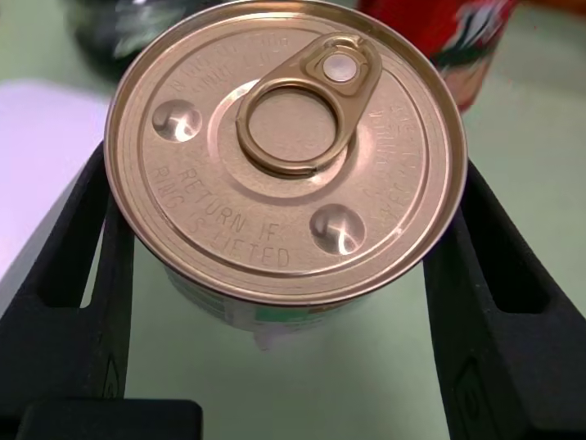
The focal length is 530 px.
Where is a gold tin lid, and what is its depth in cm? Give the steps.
Position in the image: (287, 146)
Endpoints: (105, 152), (466, 152)
Size in pixels = 466 − 105 = 361 px
True size ≈ 6.7 cm
Distance = focal length × true size / size in pixels = 530 × 6.7 / 361 = 9.8 cm
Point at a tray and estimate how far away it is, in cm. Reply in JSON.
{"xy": [338, 390], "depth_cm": 16.4}
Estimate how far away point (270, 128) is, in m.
0.098
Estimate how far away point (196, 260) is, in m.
0.089
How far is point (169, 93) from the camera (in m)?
0.105
